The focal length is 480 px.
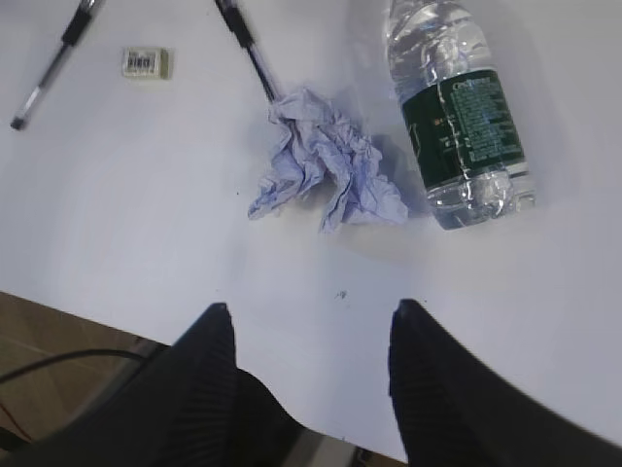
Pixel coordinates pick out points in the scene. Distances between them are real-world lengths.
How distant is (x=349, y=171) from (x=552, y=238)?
138 millimetres

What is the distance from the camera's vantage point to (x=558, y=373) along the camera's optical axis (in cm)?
30.8

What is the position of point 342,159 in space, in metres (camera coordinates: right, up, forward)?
(0.019, 0.038, 0.314)

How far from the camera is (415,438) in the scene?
0.320 feet

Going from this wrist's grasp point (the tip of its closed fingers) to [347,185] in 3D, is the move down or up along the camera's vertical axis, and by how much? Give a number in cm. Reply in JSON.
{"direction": "up", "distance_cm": 4.5}

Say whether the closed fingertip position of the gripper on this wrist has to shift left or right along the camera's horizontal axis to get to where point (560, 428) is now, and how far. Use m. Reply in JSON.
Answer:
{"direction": "right", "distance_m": 0.036}

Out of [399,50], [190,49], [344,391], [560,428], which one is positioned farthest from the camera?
[190,49]

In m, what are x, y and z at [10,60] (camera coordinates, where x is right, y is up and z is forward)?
(-0.258, 0.132, 0.408)

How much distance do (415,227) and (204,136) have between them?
0.564 ft

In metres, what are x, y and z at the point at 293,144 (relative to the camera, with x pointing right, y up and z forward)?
(-0.014, 0.048, 0.321)

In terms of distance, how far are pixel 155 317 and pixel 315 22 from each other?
0.827 ft

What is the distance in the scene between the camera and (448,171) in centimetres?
27.3

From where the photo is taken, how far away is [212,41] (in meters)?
0.367

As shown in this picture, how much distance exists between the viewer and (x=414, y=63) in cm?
28.4

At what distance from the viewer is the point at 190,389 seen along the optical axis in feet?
0.269

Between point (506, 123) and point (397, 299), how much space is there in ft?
0.442

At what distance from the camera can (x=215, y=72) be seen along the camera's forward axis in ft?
1.198

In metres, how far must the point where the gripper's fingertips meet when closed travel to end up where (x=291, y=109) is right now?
0.211

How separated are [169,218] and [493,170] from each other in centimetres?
23.6

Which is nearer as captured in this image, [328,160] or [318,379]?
[328,160]

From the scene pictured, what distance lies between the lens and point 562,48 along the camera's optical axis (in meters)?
0.313

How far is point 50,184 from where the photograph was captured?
39.5 cm

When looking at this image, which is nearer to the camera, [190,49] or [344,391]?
[344,391]

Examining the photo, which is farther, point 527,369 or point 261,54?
point 261,54

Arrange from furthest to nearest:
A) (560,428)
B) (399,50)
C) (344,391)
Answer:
(344,391) → (399,50) → (560,428)

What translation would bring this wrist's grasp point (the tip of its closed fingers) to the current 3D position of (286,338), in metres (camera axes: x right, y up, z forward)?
(-0.018, -0.063, 0.225)

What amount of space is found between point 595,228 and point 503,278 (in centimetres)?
6.4
